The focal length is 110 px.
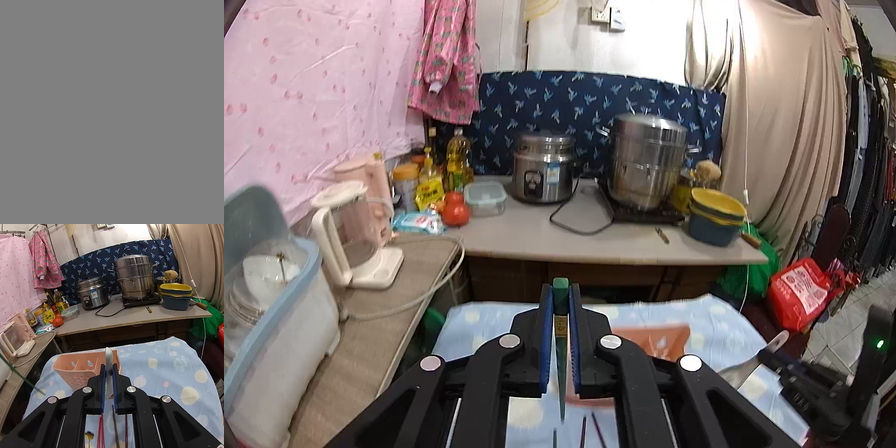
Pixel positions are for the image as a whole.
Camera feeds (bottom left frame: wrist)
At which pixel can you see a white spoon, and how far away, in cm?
[109, 361], 10.6 cm

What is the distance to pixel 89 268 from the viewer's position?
97.8 centimetres

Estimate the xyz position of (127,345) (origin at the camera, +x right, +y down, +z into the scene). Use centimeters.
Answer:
(7.2, 4.6, 52.7)

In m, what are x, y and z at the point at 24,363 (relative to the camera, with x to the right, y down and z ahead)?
(-0.496, 0.152, 0.481)

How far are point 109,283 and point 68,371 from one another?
1.037m

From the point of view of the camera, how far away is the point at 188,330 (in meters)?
0.737

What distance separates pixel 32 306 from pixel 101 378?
1.209 meters

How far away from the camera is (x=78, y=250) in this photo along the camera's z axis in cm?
94.6

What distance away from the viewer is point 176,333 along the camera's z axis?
2.531ft

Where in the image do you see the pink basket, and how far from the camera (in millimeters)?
(79, 372), 253 millimeters

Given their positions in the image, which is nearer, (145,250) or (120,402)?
(120,402)

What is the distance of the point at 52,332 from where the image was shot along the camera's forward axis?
72.1cm

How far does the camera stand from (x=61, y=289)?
1.156 meters

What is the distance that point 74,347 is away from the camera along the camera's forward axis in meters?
0.951

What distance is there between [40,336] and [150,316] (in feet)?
2.533

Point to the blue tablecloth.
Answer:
(163, 378)

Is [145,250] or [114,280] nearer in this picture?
[145,250]

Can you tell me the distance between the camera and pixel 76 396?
6.1 cm

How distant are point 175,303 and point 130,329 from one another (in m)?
0.358

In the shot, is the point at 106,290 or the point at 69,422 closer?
the point at 69,422
